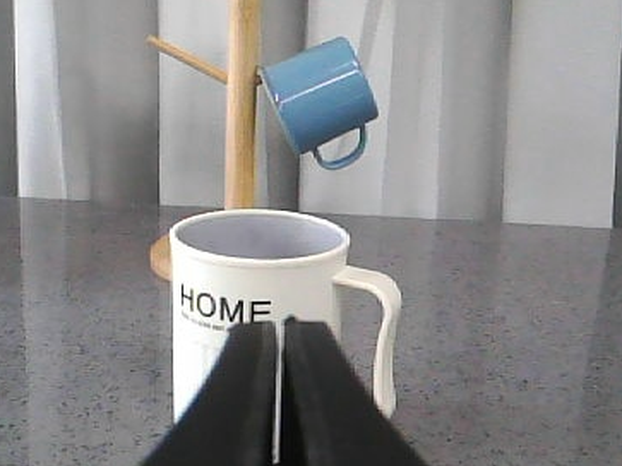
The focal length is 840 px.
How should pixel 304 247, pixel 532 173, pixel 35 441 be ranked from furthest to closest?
pixel 532 173, pixel 304 247, pixel 35 441

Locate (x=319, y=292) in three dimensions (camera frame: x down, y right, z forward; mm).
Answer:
(25, 4, 361)

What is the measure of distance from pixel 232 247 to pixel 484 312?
0.22 meters

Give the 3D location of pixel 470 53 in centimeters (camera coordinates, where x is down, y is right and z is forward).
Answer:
(-16.0, 14.2, 75.2)

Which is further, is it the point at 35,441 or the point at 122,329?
the point at 122,329

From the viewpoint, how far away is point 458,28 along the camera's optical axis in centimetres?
74.1

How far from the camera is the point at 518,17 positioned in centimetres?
74.3

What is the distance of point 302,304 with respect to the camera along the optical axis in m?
0.36

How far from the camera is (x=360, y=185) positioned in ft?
2.57

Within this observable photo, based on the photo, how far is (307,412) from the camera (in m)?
0.09

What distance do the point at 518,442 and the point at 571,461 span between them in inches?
0.97

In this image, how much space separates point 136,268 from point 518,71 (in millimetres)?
384

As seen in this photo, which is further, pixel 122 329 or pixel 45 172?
pixel 45 172

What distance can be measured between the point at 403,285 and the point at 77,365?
0.803ft

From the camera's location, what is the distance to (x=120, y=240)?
674 millimetres

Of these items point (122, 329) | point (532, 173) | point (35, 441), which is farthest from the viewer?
point (532, 173)

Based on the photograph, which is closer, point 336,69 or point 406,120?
point 336,69

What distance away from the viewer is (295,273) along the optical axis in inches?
13.84

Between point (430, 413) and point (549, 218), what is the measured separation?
1.309 feet

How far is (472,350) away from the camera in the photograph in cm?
51.2

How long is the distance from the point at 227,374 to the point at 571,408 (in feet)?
1.28

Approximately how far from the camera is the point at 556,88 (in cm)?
75.0

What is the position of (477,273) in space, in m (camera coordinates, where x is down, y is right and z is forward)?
(0.030, 0.124, 0.639)
